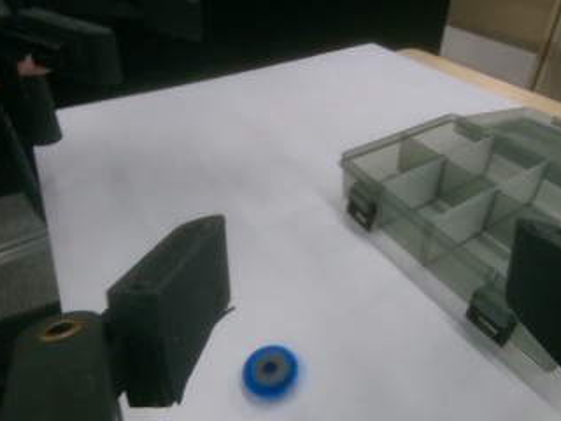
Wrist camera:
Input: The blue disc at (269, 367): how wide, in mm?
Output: 28 mm
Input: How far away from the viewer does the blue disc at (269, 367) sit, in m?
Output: 0.201 m
